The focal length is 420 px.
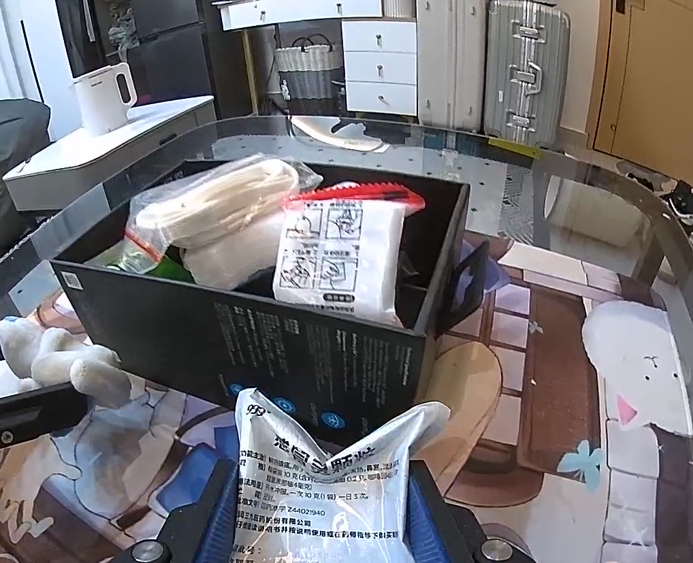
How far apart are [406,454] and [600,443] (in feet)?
0.404

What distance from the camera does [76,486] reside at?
14.7 centimetres

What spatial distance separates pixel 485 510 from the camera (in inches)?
5.60

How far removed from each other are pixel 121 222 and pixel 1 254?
1732 millimetres

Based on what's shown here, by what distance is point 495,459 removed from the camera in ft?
0.527

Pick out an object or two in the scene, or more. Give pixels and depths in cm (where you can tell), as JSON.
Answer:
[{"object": "glass table", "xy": [664, 312]}, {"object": "white printed pouch", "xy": [321, 497], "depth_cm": 10.8}, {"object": "side cabinet", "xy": [122, 156], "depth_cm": 100.0}]

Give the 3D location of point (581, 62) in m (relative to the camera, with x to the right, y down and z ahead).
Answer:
(1.221, -1.229, 1.738)

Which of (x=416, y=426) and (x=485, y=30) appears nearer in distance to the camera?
(x=416, y=426)

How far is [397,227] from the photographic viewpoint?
15.8 cm

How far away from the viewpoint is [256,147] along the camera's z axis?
558 millimetres

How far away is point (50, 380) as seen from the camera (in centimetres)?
13.5

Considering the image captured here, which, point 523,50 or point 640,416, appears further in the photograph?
point 523,50

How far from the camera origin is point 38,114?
1.441 metres

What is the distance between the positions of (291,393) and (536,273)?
199mm

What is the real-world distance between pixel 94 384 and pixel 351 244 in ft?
0.371

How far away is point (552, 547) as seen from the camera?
0.413 ft

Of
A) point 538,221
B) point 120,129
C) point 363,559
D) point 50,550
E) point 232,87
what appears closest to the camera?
point 363,559

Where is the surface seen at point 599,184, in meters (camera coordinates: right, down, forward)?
(0.330, -0.145, 0.472)
